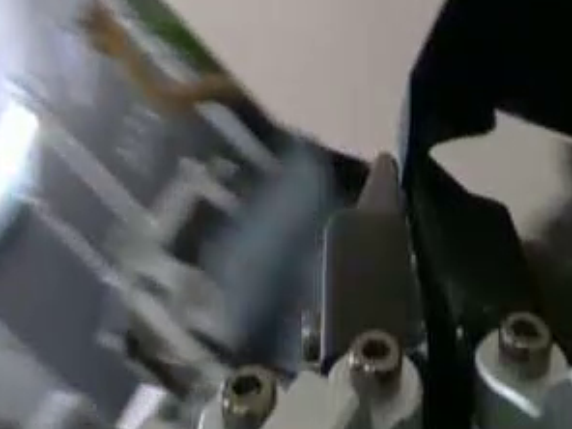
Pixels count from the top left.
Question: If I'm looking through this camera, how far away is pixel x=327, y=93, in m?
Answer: 0.723 m

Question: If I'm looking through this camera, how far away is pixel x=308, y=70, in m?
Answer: 0.716 m

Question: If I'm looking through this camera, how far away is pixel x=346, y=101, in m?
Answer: 0.712 m

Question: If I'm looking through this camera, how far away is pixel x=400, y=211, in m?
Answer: 0.125 m

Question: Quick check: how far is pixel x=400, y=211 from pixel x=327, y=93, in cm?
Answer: 60.7 cm

